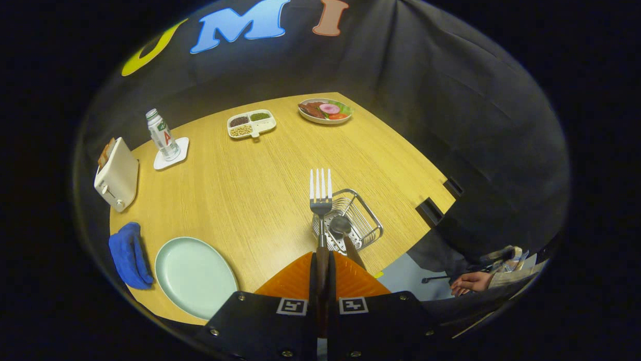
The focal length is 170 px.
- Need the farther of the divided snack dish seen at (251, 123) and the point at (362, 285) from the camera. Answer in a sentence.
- Comparing the divided snack dish seen at (251, 123) with the point at (362, 285), the object at greater depth is the divided snack dish seen at (251, 123).
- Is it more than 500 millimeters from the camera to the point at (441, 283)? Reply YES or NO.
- YES
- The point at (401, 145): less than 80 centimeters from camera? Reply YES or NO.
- YES
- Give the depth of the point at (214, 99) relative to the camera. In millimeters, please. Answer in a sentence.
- The z-distance from the camera to the point at (214, 99) is 496 millimeters.
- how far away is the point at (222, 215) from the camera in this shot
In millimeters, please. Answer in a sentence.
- The point at (222, 215) appears at a camera distance of 296 millimeters.
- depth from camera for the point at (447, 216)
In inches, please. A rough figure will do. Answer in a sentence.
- The point at (447, 216) lies at roughly 32 inches from the camera.
